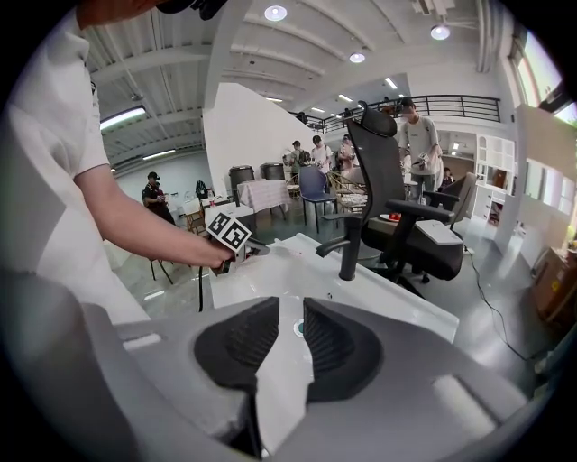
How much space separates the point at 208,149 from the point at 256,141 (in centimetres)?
146.8

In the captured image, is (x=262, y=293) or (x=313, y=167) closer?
(x=262, y=293)

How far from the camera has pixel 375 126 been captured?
1.891 ft

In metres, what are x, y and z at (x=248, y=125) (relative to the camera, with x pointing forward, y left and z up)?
(3.032, 1.105, 2.808)

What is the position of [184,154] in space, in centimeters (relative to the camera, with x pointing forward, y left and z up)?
(404.0, 403.3, 291.5)

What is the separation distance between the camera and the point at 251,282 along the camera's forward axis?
0.375 metres

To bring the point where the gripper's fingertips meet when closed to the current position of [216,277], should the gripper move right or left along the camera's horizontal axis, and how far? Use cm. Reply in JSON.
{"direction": "left", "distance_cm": 23.1}

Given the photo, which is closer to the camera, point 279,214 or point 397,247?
point 397,247

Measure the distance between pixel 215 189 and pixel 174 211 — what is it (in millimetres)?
3120

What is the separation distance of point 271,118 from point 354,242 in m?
4.649

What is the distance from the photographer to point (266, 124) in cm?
334.5

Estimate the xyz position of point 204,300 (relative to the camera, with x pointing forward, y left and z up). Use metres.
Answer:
(1.201, 0.897, -0.726)

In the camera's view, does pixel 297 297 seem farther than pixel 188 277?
No

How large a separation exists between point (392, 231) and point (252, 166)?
3676 millimetres

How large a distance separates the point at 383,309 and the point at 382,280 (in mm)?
95

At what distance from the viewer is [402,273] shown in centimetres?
69.0

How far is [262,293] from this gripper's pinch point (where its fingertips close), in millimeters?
264

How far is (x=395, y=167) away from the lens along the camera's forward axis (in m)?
0.689

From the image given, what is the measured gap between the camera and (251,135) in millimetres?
3158

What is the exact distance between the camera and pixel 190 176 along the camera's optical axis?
14.615 ft

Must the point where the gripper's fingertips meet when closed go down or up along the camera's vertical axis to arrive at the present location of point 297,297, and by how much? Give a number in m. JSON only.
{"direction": "down", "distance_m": 0.113}

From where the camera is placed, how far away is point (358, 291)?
30.8cm

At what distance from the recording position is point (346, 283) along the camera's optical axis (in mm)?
337

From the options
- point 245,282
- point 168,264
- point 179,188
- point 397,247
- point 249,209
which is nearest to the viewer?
point 245,282

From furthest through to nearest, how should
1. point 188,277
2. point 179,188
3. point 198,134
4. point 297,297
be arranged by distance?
1. point 179,188
2. point 198,134
3. point 188,277
4. point 297,297

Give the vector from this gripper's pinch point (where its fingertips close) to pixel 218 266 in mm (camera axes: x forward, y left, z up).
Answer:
(204, 170, -36)

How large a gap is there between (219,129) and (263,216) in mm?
2385
